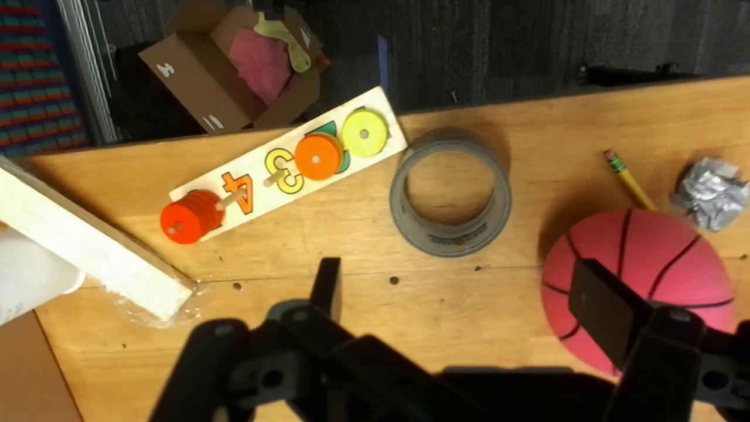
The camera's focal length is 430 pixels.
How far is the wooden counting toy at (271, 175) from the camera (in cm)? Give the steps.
Real size ≈ 20.9 cm
Opposite edges: (162, 228), (395, 116)
Size in the image = √((395 - 162)² + (228 - 116)²) = 259 px
Depth = focal length · real size / size in the image = 430 · 20.9 / 259 = 34.7 cm
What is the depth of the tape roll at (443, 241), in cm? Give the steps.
Real size ≈ 8.9 cm
Opposite edges: (402, 235), (494, 157)
Size in the image = √((494 - 402)² + (235 - 157)²) = 121 px
Depth = focal length · real size / size in the image = 430 · 8.9 / 121 = 31.6 cm
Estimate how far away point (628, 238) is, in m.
0.281
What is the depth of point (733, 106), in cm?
31.3
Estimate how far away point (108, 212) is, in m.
0.419
